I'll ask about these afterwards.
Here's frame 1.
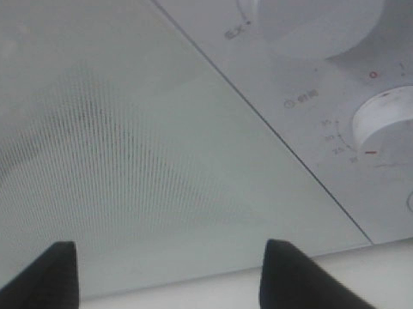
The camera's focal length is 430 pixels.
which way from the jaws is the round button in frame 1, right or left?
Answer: right
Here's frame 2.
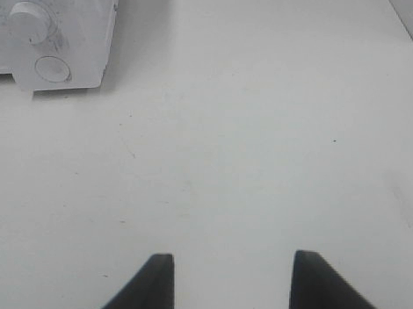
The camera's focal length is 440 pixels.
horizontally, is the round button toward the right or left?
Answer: left
